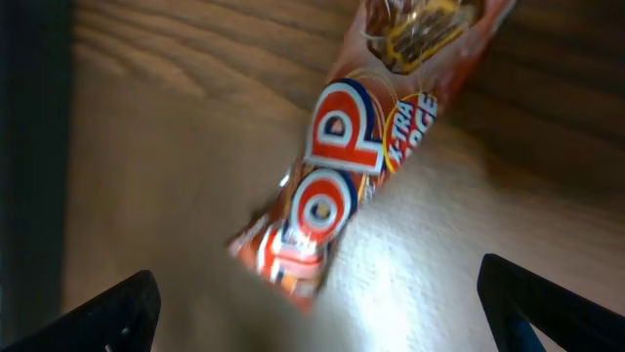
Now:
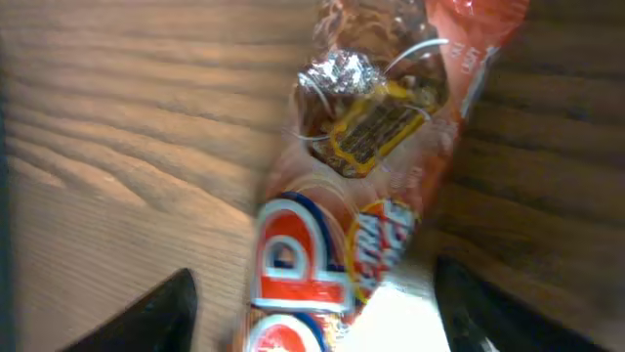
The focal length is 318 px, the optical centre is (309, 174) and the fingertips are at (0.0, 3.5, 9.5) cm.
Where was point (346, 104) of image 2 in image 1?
[405, 13]
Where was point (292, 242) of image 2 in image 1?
[344, 116]
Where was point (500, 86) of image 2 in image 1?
[525, 19]
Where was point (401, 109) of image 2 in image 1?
[448, 20]
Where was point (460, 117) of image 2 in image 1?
[489, 33]
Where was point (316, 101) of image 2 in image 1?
[383, 8]
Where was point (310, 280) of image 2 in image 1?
[352, 146]
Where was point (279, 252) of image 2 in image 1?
[332, 123]
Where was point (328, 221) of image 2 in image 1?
[374, 104]
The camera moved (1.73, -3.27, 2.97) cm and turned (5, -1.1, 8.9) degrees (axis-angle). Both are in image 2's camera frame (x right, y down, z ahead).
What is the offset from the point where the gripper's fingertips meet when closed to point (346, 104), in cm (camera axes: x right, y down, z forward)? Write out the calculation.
In image 1: (405, 13)
Lens distortion: small
Without the rotation = (405, 13) rotated by (-5, 1.1, -8.9) degrees = (385, 33)
Disparity in y = 33 - 104 = -71 px
Pixels from centre = 33 - 174 = -141 px
Depth = (focal length * move down - pixels from centre * move ahead) / disparity = (318 * (-3.27) - (-141) * 2.97) / (-71) = (-1039.86 - (-418.77)) / (-71) = -621.09 / (-71) = 8.7 cm
Right of the camera = (x - centre x) * depth / focal length = (346 - 309) * 8.7 / 318 = 1.0 cm
Down from the camera = (y - centre y) * depth / focal length = (104 - 174) * 8.7 / 318 = -1.9 cm
Offset = (right, down, depth) - fingertips = (1.0, -1.9, 8.7) - (0.0, 3.5, 9.5) = (1.0, -5.4, -0.8) cm
If I closed now, would that point be between the fingertips? no
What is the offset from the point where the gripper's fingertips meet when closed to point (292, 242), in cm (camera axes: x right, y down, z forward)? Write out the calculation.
In image 1: (344, 116)
Lens distortion: small
Without the rotation = (344, 116) rotated by (-5, 1.1, -8.9) degrees = (343, 139)
Disparity in y = 139 - 242 = -103 px
Pixels from centre = 139 - 174 = -35 px
Depth = (focal length * move down - pixels from centre * move ahead) / disparity = (318 * (-3.27) - (-35) * 2.97) / (-103) = (-1039.86 - (-103.95)) / (-103) = -935.91 / (-103) = 9.1 cm
Right of the camera = (x - centre x) * depth / focal length = (292 - 309) * 9.1 / 318 = -0.5 cm
Down from the camera = (y - centre y) * depth / focal length = (242 - 174) * 9.1 / 318 = 1.9 cm
Offset = (right, down, depth) - fingertips = (-0.5, 1.9, 9.1) - (0.0, 3.5, 9.5) = (-0.5, -1.6, -0.4) cm
If I closed now, would that point be between the fingertips? maybe
